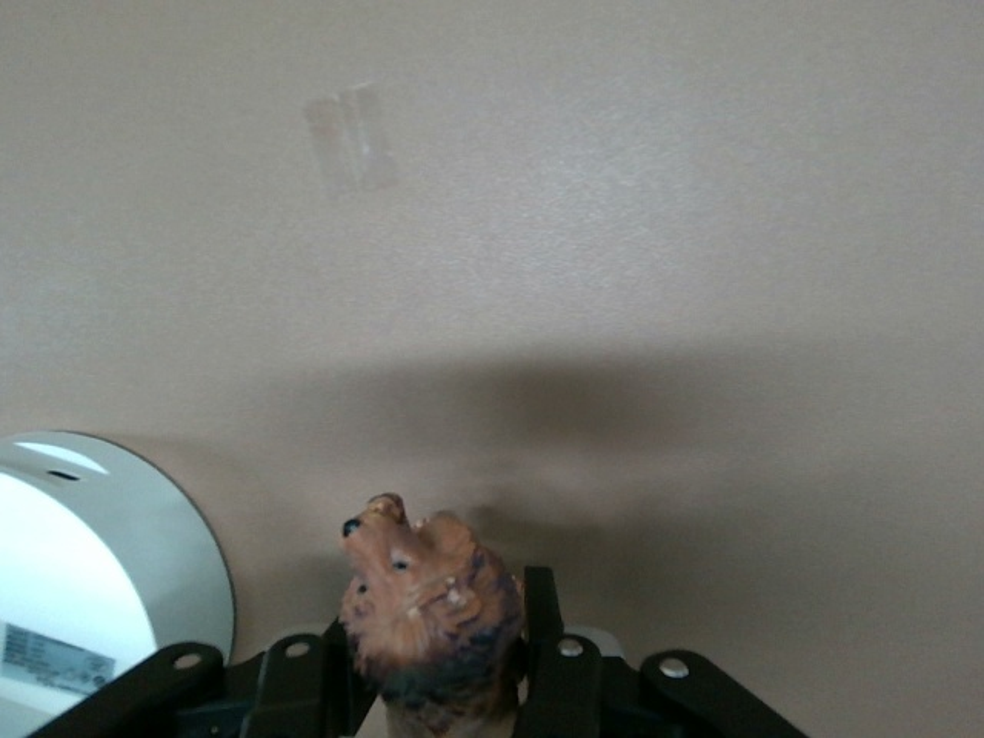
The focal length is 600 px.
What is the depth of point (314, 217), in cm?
17.5
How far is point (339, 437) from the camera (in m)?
0.182
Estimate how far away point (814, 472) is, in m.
0.169
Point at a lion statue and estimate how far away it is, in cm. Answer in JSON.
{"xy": [432, 617], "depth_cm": 9.8}
